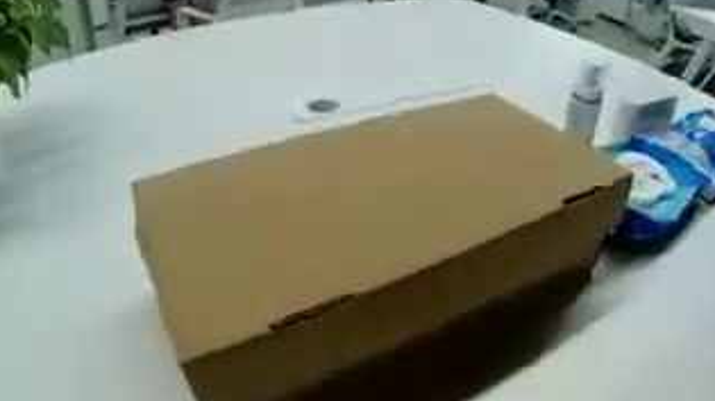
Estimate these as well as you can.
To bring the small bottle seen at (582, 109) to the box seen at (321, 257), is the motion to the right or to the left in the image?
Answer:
Left
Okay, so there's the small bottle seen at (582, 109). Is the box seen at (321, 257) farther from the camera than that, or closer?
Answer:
Closer
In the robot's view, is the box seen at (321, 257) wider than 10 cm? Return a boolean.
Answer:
True
